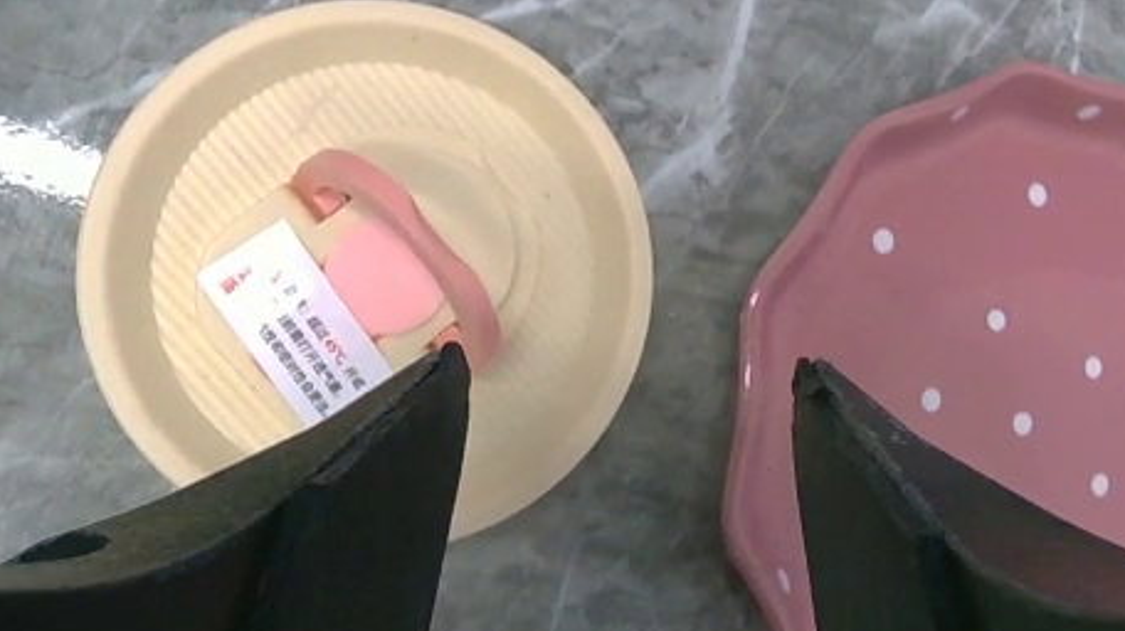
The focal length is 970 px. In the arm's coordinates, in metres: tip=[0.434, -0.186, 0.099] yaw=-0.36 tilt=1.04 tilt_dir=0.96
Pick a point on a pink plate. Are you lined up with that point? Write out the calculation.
Pink plate: at (1032, 260)
Where the gripper would land if lowered vertically: (522, 369)
Error right in the image ≈ 0.142 m
Error up in the image ≈ 0.031 m
Image right, in the arm's axes = (cos(yaw), sin(yaw)) = (cos(-0.36), sin(-0.36)) = (0.936, -0.352)
Image up, in the arm's axes = (-sin(yaw), cos(yaw)) = (0.352, 0.936)
Move = error right × image right + error up × image up = 0.142 × (0.936, -0.352) + 0.031 × (0.352, 0.936) = (0.144, -0.021) m
New position = tip + move = (0.434, -0.186) + (0.144, -0.021) = (0.578, -0.207) m
Distance to move = √(0.144² + (-0.021)²) = 0.146 m
Lined up (within 0.02 m)? 0.146 ≥ 0.02, so no
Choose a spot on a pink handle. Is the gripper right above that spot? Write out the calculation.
Pink handle: at (336, 178)
Where the gripper would land if lowered vertically: (522, 369)
Error right in the image ≈ -0.042 m
Error up in the image ≈ 0.034 m
Image right, in the arm's axes = (cos(yaw), sin(yaw)) = (cos(-0.36), sin(-0.36)) = (0.936, -0.352)
Image up, in the arm's axes = (-sin(yaw), cos(yaw)) = (0.352, 0.936)
Move = error right × image right + error up × image up = -0.042 × (0.936, -0.352) + 0.034 × (0.352, 0.936) = (-0.027, 0.047) m
New position = tip + move = (0.434, -0.186) + (-0.027, 0.047) = (0.407, -0.139) m
Distance to move = √((-0.027)² + 0.047²) = 0.054 m
Lined up (within 0.02 m)? 0.054 ≥ 0.02, so no
